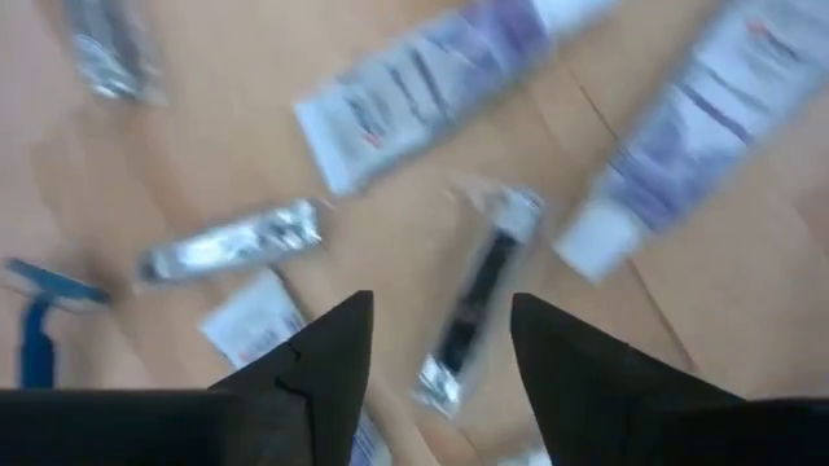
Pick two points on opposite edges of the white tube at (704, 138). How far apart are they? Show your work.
True span: about 2.8 cm
Edge pixels: (660, 95), (733, 167)
Apparent span = sqrt((733 - 660)^2 + (167 - 95)^2) = 103 px
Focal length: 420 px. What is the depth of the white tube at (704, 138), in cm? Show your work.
Depth = focal length * true span / apparent span = 420 * 2.8 / 103 = 11.4 cm
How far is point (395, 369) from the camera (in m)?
0.15
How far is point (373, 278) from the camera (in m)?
0.15
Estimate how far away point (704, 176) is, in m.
0.11
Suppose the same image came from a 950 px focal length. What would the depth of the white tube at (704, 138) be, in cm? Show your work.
Depth = focal length * true span / apparent span = 950 * 2.8 / 103 = 25.8 cm
